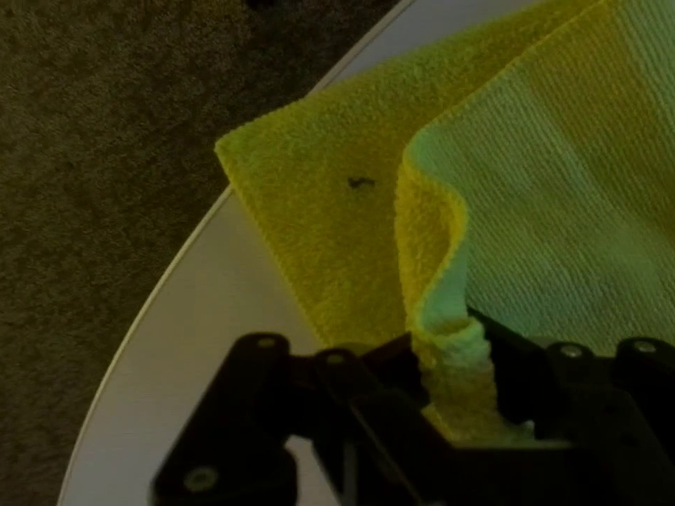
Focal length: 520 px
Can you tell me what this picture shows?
A black gripper is pinching a fold of a yellow-green towel that lies on a white, round-edged surface above a brown carpet.
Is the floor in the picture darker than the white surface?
Yes, it's darker.
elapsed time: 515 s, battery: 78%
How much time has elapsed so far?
The elapsed time is 515 seconds.
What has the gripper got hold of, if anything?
A yellow-green towel
what depth is the short dark squiggle at [360, 182] at
Give it in millimetres.
188
How much distance separates the camera from the towel at [606, 211], in millimetres?
174
